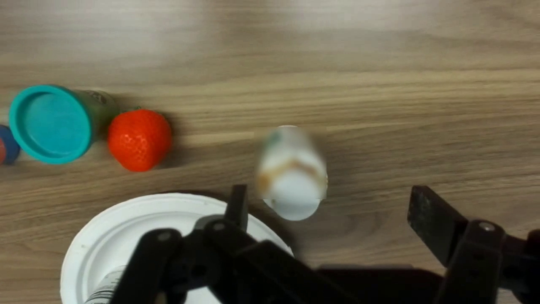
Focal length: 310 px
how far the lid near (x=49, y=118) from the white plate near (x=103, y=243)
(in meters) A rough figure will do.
0.12 m

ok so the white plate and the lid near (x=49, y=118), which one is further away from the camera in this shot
The white plate

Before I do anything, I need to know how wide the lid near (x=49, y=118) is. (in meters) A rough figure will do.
0.05 m

